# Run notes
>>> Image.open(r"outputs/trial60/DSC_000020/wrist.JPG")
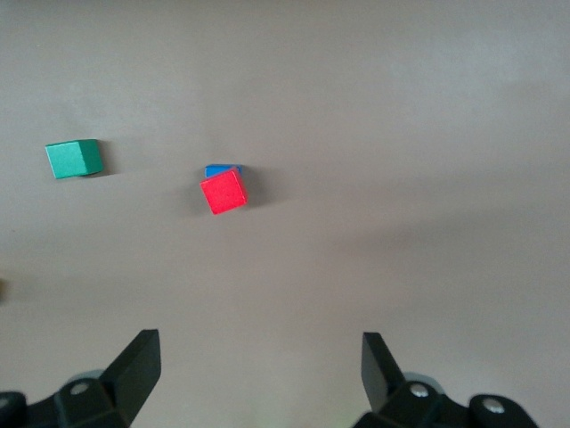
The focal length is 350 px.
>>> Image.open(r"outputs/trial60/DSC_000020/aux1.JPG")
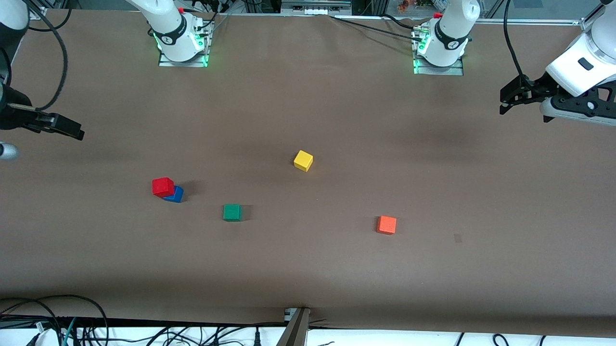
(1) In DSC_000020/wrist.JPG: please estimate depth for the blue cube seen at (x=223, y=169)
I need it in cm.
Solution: 50.3 centimetres.
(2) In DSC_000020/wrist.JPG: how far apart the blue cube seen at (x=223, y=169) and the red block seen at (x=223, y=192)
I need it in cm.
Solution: 5.8 centimetres.
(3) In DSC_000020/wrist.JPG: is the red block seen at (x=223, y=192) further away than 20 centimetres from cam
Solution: Yes.
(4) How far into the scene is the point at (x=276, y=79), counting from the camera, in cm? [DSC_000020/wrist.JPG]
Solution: 52.2 centimetres.
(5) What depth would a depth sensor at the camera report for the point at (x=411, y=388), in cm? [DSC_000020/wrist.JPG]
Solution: 10.6 centimetres.
